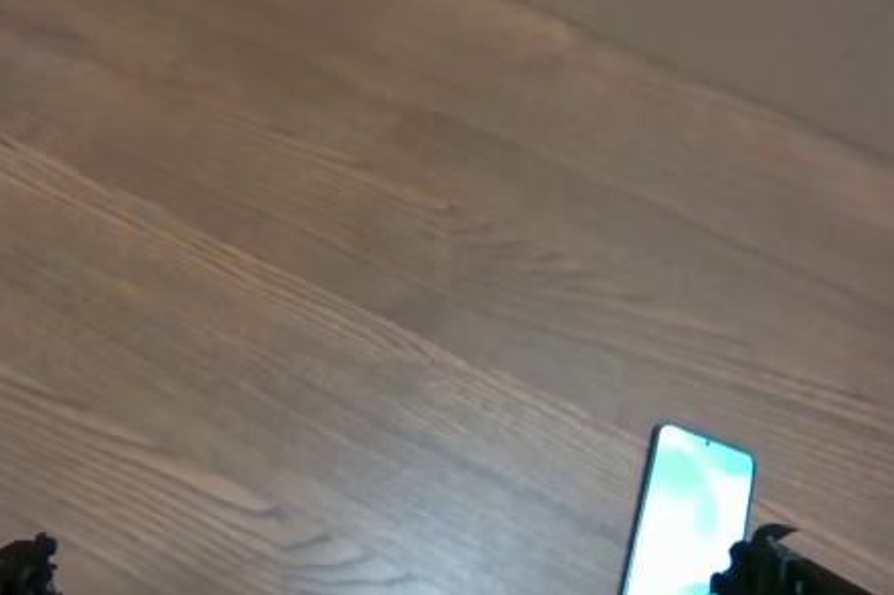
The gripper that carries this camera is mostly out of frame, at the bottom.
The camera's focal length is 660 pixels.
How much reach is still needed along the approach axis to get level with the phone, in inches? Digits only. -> 11.5
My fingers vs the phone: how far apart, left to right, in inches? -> 8.9 to the right
